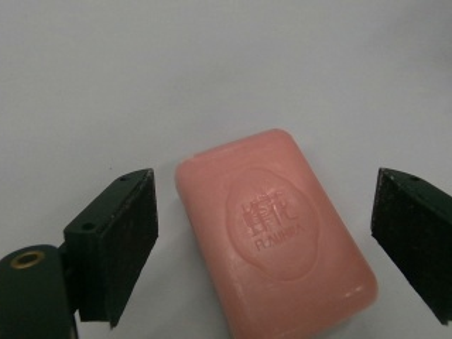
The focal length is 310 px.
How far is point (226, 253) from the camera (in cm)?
10.2
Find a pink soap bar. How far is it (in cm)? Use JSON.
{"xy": [294, 280], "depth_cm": 9.8}
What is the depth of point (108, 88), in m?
0.171
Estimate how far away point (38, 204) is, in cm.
13.7
